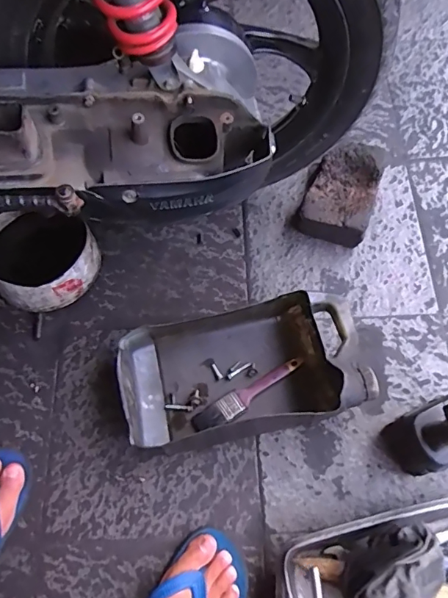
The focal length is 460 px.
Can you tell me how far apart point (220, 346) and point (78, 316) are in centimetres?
23.5

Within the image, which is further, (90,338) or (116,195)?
(90,338)

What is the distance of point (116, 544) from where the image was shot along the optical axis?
2.013 ft

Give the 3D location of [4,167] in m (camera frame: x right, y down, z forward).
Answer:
(-0.207, -0.123, 0.434)

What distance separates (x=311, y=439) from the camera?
0.65m

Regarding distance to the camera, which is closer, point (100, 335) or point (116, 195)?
point (116, 195)

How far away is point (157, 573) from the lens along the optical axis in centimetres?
59.9

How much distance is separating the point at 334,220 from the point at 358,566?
47.4cm

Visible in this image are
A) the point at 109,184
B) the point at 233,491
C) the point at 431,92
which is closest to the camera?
the point at 109,184

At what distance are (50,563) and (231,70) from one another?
67.0 centimetres

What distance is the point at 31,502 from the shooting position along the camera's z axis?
0.63 m

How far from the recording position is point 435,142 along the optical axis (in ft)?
2.76

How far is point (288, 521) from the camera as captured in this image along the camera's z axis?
2.021 feet

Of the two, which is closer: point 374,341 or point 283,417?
point 283,417

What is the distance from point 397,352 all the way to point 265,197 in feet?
1.10

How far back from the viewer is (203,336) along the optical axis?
703mm

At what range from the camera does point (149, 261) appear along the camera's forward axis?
0.77 metres

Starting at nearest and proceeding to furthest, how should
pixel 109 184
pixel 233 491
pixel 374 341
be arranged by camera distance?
pixel 109 184, pixel 233 491, pixel 374 341

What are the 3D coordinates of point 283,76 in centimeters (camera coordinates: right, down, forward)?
(11.8, -43.7, 90.8)

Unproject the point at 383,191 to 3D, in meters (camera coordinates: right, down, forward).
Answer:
(0.276, -0.187, 0.802)

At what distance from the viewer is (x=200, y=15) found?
516 mm

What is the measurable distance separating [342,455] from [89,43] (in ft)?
2.01

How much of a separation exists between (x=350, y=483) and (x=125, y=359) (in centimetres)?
35.3
